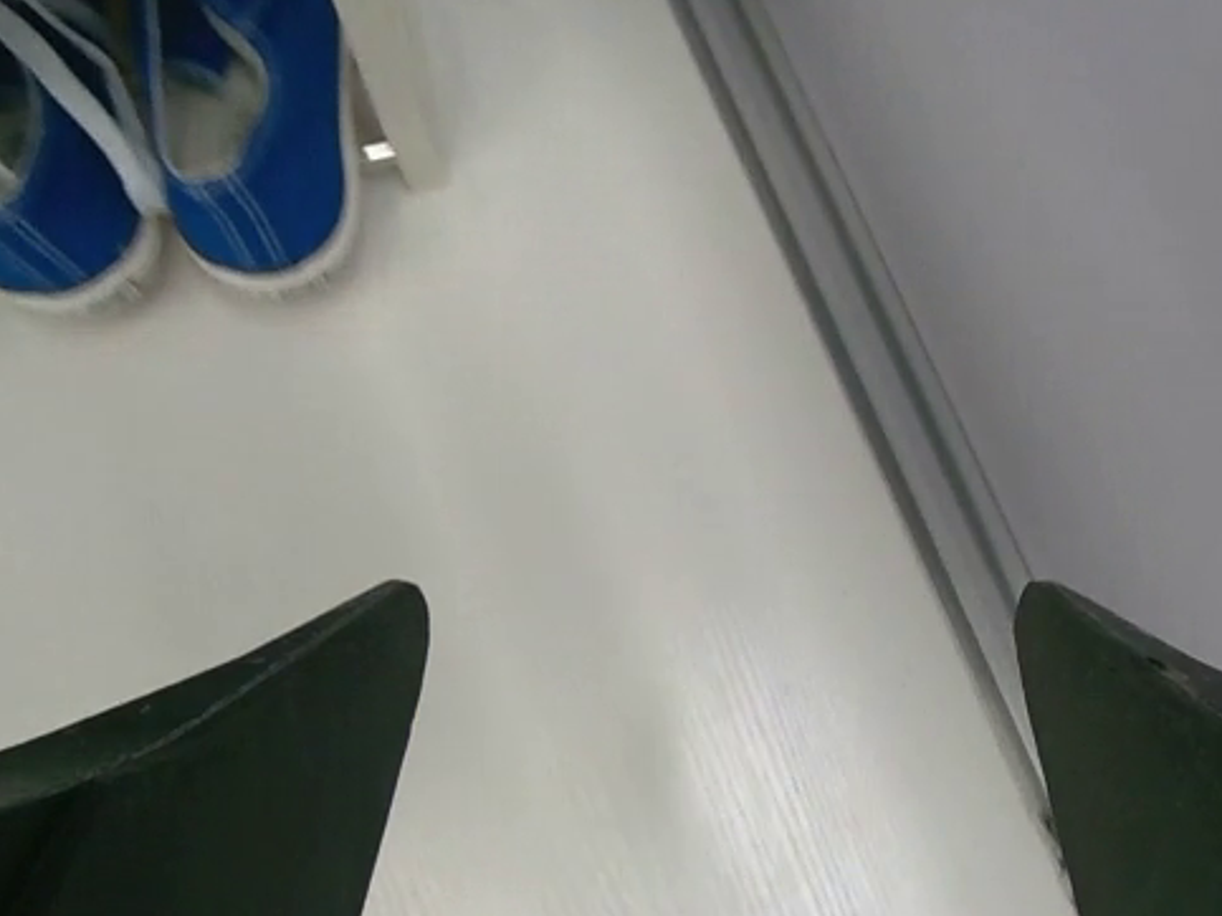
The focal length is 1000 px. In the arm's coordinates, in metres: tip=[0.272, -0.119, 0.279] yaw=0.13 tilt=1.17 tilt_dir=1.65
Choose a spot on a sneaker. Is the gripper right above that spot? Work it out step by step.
Sneaker: at (241, 36)
Going straight down, the gripper lands at: (642, 702)
Gap right in the picture ≈ -0.158 m
Gap up in the picture ≈ 0.228 m
Picture right, in the arm's axes = (cos(yaw), sin(yaw)) = (cos(0.13), sin(0.13)) = (0.992, 0.130)
Picture up, in the arm's axes = (-sin(yaw), cos(yaw)) = (-0.130, 0.992)
Move = gap right × picture right + gap up × picture up = -0.158 × (0.992, 0.130) + 0.228 × (-0.130, 0.992) = (-0.186, 0.206) m
New position = tip + move = (0.272, -0.119) + (-0.186, 0.206) = (0.086, 0.087) m
Distance to move = √((-0.186)² + 0.206²) = 0.278 m
Lined up (within 0.02 m)? 0.278 ≥ 0.02, so no
